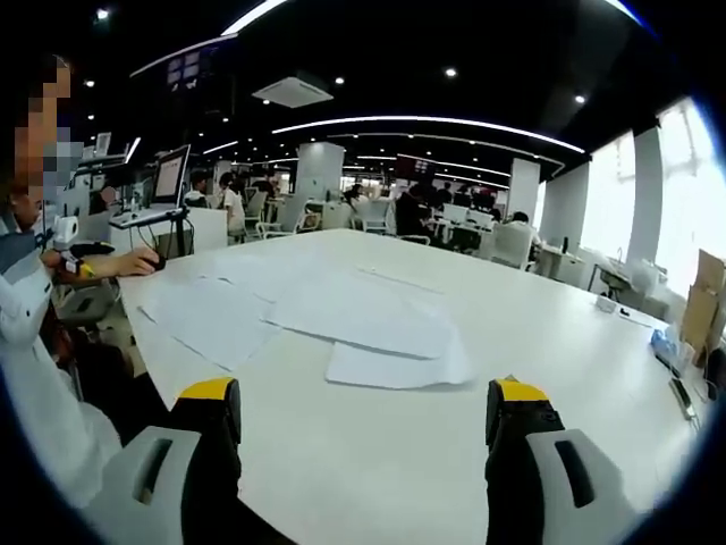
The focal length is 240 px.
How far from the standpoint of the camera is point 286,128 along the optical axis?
4557 mm

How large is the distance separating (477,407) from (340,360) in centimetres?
18.6

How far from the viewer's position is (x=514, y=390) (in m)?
0.084

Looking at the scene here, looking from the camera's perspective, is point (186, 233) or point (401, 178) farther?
point (401, 178)

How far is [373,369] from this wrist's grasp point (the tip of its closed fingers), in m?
0.177

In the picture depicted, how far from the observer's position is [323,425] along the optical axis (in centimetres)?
20.2

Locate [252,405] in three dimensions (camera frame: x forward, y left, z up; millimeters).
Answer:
(206, 117, -138)

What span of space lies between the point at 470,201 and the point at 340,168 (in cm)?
306.3

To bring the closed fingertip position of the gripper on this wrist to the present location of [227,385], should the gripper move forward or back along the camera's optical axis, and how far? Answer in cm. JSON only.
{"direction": "back", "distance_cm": 4.3}

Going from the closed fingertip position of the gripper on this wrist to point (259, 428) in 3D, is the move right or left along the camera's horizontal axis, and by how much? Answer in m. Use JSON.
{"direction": "left", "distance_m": 0.112}

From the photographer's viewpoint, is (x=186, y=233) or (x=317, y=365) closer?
(x=317, y=365)

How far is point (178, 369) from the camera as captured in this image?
0.721 ft

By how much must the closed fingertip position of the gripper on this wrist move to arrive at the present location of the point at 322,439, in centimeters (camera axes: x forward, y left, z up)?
(5.6, 4.9, -9.9)

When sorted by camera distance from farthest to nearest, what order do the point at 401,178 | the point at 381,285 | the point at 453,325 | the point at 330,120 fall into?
the point at 330,120 → the point at 401,178 → the point at 381,285 → the point at 453,325

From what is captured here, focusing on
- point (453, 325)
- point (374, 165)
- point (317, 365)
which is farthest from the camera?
point (374, 165)

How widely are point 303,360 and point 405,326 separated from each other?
187 millimetres

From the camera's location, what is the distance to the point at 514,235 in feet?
7.422

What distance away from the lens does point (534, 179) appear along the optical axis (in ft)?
13.679

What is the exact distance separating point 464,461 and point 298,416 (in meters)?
0.172

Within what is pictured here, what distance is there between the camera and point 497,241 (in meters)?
2.435

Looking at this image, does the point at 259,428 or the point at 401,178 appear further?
the point at 401,178

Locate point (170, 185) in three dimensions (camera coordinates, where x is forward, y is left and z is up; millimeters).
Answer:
(652, 745, 349)

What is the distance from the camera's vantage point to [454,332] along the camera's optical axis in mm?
396

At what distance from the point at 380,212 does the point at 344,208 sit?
24.41 inches

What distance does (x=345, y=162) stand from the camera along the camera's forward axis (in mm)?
5176

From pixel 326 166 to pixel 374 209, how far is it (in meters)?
2.018

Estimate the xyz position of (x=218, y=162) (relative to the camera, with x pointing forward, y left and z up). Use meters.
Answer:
(4.671, 3.602, 2.807)
